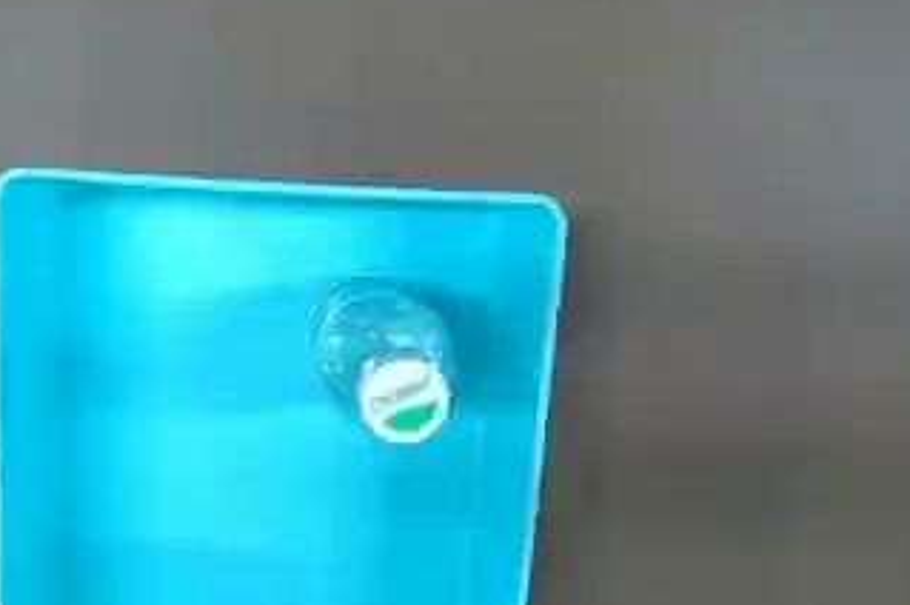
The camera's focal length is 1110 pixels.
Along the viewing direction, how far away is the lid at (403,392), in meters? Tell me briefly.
About 0.403 metres from the camera.
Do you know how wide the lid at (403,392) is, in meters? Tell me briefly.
Probably around 0.032 metres.
